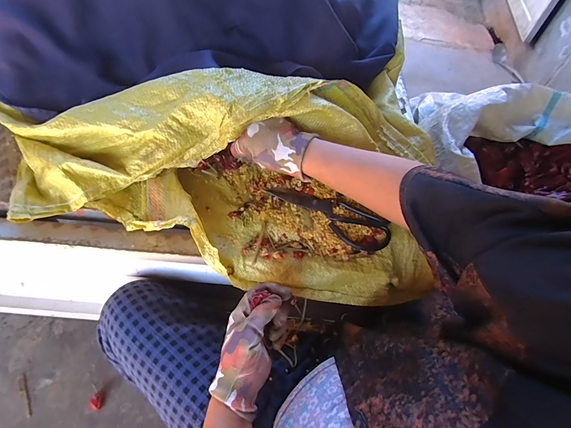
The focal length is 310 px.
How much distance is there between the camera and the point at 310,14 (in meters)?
0.490

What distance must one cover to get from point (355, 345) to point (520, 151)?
661 mm

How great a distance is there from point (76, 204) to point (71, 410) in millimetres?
704

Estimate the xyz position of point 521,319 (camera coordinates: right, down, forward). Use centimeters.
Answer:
(17.0, 7.6, 22.0)

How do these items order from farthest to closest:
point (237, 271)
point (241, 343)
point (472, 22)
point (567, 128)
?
1. point (472, 22)
2. point (567, 128)
3. point (237, 271)
4. point (241, 343)

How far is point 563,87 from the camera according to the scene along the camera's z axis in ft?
4.382

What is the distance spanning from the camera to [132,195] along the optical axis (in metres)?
0.469

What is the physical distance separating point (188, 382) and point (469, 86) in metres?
1.837

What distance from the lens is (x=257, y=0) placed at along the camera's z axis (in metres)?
0.480

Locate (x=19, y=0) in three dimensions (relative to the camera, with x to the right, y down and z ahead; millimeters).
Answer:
(-382, -307, 439)

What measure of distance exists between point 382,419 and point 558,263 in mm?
183

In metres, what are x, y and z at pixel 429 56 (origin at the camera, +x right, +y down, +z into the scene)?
(0.764, -0.836, 1.619)

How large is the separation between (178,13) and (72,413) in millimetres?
981

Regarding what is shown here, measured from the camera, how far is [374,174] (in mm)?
347

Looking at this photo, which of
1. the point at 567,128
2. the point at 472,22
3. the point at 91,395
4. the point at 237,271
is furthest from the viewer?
the point at 472,22

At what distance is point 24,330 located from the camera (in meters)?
0.927

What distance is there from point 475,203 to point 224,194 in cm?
33.3

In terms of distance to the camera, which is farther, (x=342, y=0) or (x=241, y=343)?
(x=342, y=0)

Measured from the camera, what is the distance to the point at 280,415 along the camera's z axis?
36.9cm

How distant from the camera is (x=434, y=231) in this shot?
0.306 metres

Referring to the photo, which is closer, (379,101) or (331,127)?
(331,127)

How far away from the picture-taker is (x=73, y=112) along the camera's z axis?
0.422 m

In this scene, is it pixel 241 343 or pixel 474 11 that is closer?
pixel 241 343
